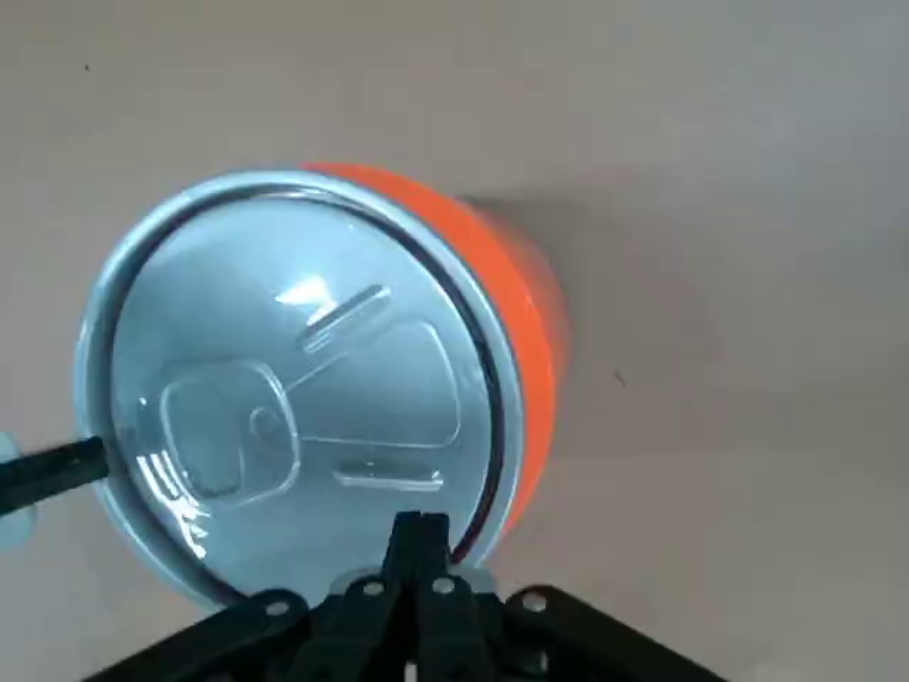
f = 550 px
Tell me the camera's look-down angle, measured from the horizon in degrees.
75°

